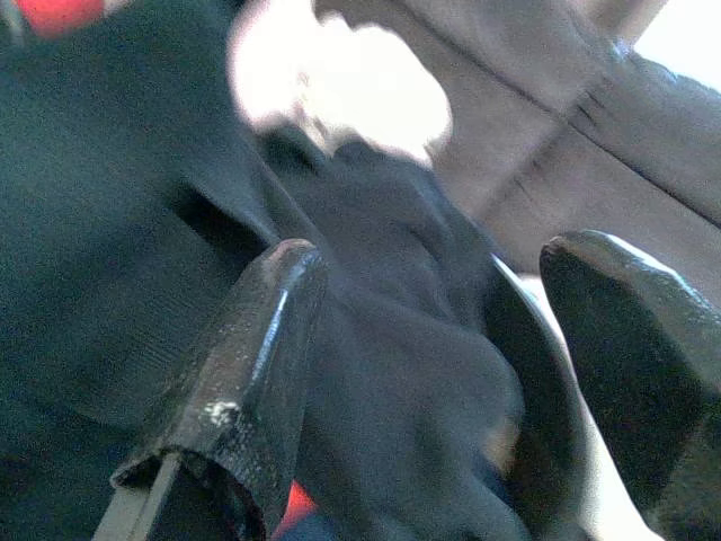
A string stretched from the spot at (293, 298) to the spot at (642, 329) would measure 5.5 cm.
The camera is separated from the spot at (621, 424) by 7.2 cm.
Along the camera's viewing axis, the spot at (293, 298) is 7.4 cm out.
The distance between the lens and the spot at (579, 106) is 93.4 cm.
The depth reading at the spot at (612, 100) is 91.0 cm.
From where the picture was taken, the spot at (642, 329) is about 6.9 cm away.
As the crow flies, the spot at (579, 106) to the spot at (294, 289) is 102.9 cm.
